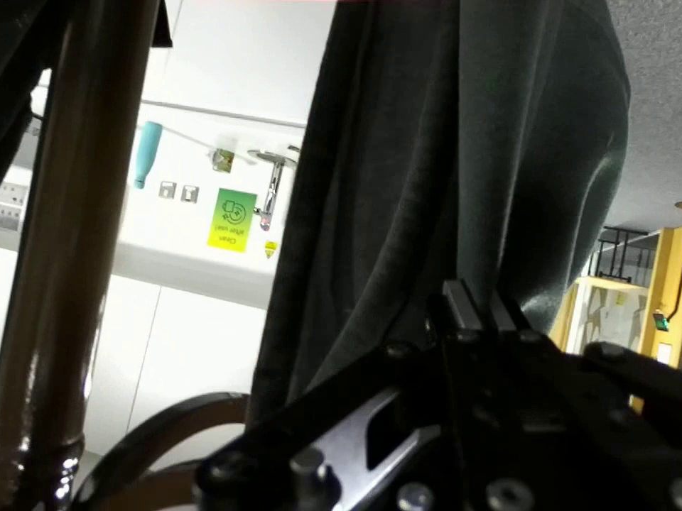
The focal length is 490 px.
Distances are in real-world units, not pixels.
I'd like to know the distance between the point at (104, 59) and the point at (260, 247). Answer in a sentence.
Measured in 3D, the distance from the point at (104, 59) to the point at (260, 247) is 2.07 m.
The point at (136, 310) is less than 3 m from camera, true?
Yes.
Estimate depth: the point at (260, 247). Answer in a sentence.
The point at (260, 247) appears at a camera distance of 2.29 m.
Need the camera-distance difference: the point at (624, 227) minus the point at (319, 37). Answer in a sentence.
Relative to the camera, the point at (624, 227) is deeper than the point at (319, 37) by 4.12 m.
